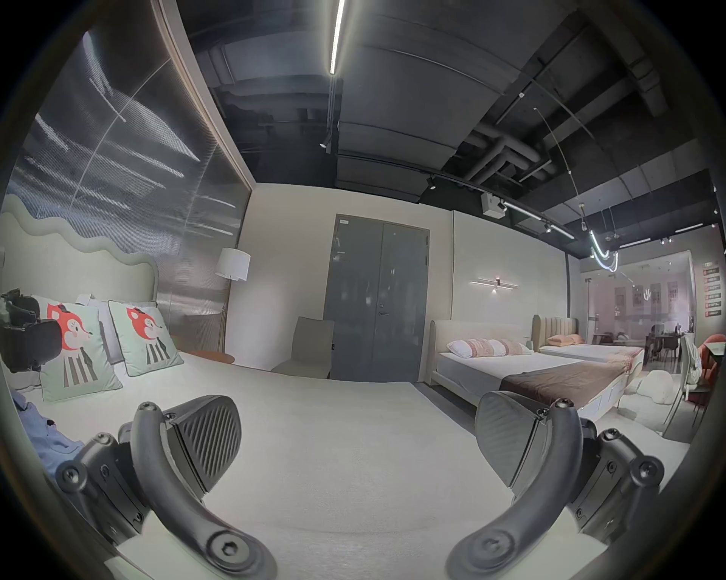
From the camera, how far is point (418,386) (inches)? around 110.3 inches
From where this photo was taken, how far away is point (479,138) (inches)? around 93.0 inches
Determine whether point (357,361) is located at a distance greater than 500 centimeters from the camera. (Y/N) N
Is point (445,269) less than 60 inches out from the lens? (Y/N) N
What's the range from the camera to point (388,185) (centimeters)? around 289.9 centimeters
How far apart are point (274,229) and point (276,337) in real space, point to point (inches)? around 60.2 inches
